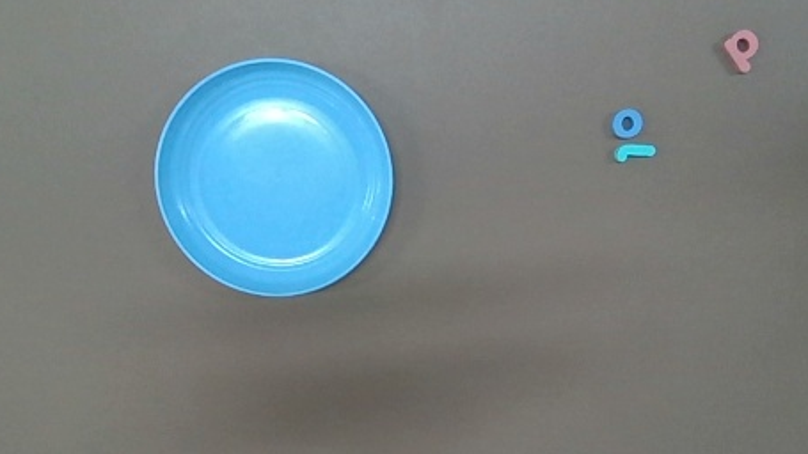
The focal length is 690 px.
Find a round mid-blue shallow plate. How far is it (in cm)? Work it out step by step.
Location: (274, 174)
Edges: (155, 177), (391, 177)
Size in the image = 391 − 155 = 236 px
Physical size ≈ 19.7 cm
Depth = focal length × physical size / size in the image = 690 × 19.7 / 236 = 57.6 cm
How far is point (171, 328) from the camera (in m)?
0.621
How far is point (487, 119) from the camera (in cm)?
58.7
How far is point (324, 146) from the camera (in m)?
0.584
